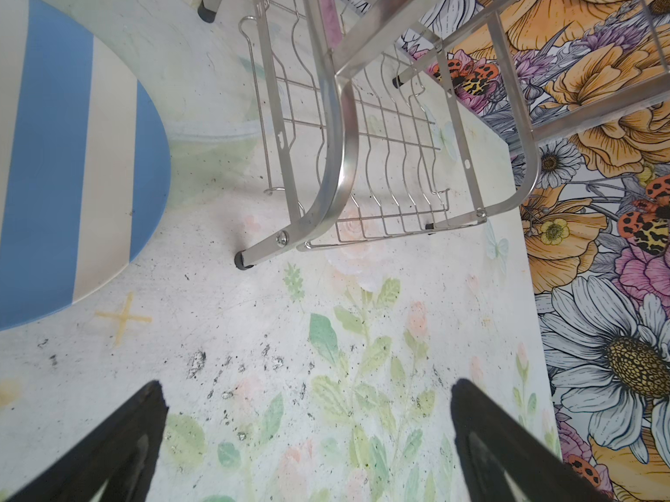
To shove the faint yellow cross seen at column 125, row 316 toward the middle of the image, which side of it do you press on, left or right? left
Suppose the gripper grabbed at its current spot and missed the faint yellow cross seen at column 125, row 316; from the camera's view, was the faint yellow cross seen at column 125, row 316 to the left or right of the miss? left
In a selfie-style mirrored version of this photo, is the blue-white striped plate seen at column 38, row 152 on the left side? no
